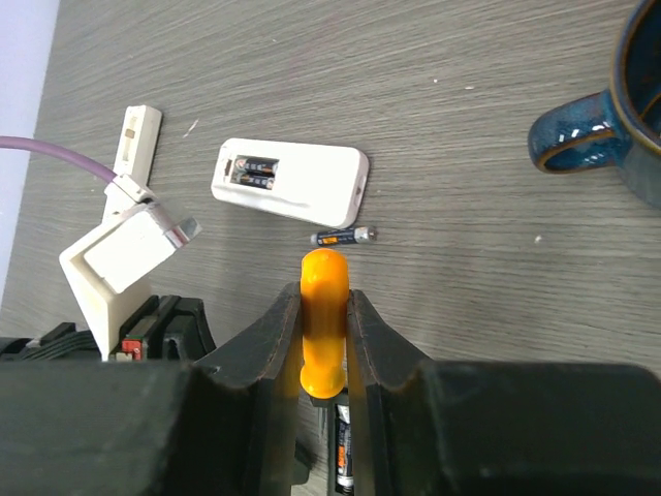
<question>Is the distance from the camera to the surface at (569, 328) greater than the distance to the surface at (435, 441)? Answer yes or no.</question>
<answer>Yes</answer>
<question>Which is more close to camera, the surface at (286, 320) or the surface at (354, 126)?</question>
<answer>The surface at (286, 320)</answer>
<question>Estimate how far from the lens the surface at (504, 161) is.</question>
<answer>203 mm</answer>
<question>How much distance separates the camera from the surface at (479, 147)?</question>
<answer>212 mm</answer>
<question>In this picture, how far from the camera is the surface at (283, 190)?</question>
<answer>263 mm</answer>
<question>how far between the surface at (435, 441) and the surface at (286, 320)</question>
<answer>77 mm</answer>
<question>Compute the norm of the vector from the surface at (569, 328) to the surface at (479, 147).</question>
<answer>99 mm</answer>
